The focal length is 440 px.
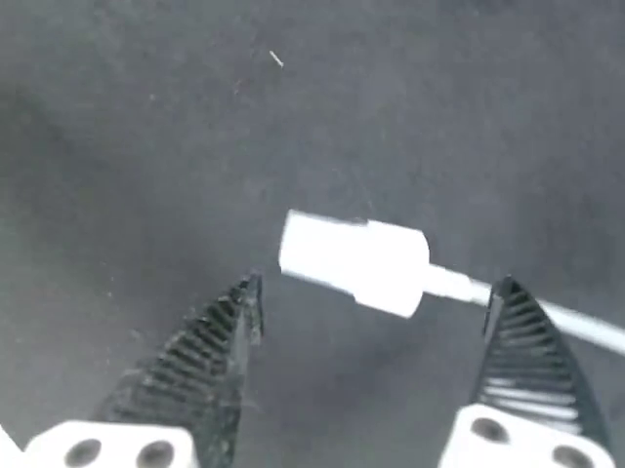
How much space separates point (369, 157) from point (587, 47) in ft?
0.225

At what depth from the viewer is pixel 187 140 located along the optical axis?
0.139 meters

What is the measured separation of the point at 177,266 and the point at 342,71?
8.8 centimetres

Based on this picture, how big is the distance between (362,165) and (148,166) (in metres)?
0.069

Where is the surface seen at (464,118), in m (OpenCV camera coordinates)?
(0.049, -0.034, 0.137)

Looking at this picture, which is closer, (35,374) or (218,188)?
(218,188)

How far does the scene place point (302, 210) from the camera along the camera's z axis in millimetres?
150

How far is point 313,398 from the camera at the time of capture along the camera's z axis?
19.9 centimetres

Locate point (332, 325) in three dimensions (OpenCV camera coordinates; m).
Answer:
(0.011, 0.038, 0.177)

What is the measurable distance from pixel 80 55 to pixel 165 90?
0.024 meters

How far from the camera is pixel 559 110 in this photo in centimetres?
13.6

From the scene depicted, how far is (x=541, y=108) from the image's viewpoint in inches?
5.34

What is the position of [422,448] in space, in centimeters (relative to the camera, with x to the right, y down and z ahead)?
(5.7, 10.8, 21.9)

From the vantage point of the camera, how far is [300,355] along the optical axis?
18.5cm

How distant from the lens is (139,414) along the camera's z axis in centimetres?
8.1

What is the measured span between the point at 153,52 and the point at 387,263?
10.3 cm

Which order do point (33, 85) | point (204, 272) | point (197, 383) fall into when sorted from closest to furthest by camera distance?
point (197, 383)
point (33, 85)
point (204, 272)

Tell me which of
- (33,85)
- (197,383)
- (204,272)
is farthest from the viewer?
(204,272)

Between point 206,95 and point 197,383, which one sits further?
point 206,95

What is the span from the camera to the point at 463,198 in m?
0.150

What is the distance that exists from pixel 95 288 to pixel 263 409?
3.58 inches

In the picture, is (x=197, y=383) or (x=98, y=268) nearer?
(x=197, y=383)

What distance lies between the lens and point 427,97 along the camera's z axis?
134 mm
